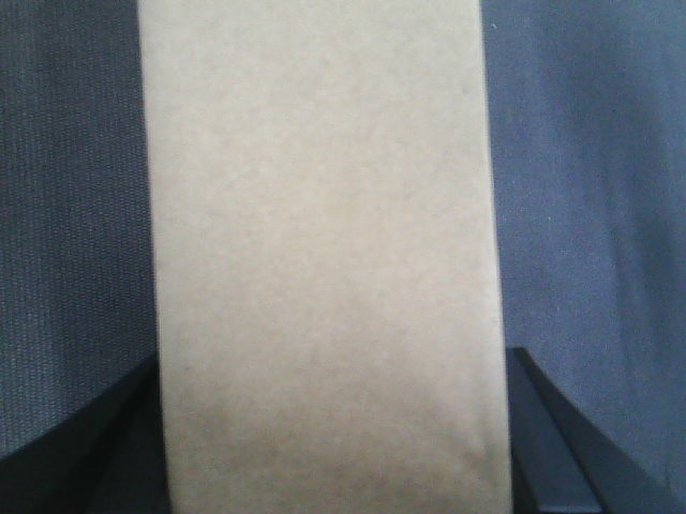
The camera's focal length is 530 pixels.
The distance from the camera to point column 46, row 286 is 0.21 m.
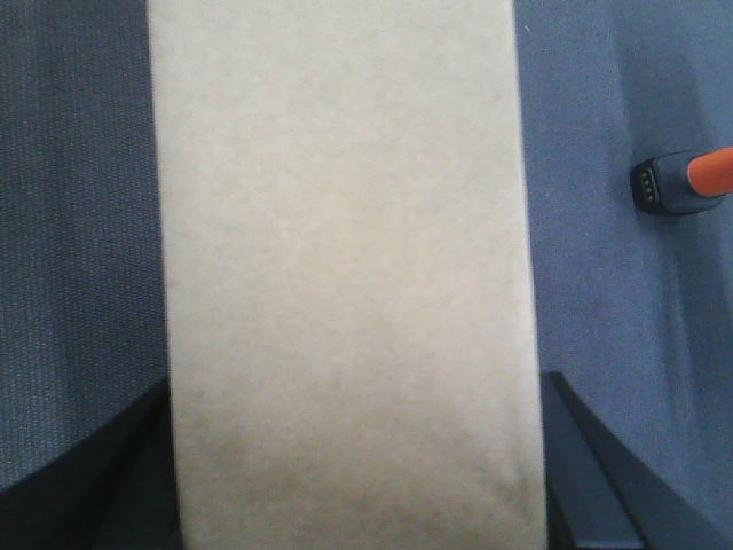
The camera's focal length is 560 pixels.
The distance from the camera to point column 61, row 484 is 0.07 m.
